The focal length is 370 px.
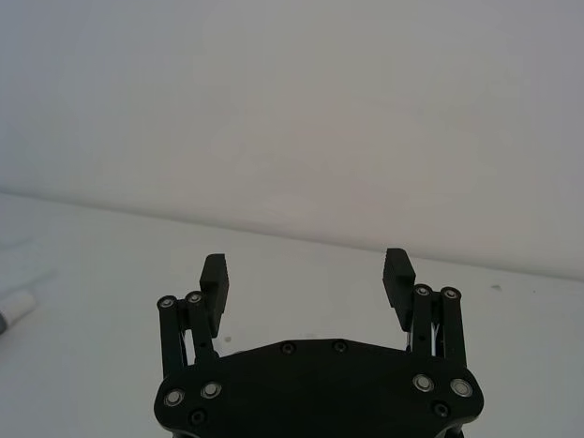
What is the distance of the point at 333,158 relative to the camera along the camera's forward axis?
464mm

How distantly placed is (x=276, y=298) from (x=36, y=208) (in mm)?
377

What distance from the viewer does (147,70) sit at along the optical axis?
46.4 centimetres

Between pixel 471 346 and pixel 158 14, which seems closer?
pixel 471 346

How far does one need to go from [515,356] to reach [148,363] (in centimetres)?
32.9

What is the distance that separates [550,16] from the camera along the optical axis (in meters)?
0.35

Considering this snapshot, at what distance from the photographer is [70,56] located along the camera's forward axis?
47.4 centimetres

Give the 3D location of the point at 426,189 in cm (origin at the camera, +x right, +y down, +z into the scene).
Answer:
(16.8, -3.6, 45.7)

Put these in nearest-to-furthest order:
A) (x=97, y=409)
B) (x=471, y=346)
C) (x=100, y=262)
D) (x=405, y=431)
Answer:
1. (x=405, y=431)
2. (x=97, y=409)
3. (x=471, y=346)
4. (x=100, y=262)

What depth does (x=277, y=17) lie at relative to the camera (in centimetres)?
39.9

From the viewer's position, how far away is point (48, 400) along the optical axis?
0.28 metres

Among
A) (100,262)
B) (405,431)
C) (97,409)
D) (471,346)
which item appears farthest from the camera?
(100,262)

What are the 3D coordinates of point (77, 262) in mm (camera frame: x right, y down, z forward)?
(-247, 50, 421)

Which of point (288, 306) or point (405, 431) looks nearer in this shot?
point (405, 431)

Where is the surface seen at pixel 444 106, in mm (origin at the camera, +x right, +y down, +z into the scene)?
(170, -125, 407)

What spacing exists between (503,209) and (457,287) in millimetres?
120

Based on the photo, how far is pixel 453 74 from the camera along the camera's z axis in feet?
1.28

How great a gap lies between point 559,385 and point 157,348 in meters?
0.35

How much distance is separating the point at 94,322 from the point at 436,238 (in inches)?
16.14

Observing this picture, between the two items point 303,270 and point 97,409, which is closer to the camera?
point 97,409

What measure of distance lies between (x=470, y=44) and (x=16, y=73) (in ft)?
1.89

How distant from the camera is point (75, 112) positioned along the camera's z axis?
0.51 m

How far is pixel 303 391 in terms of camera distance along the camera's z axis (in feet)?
0.34
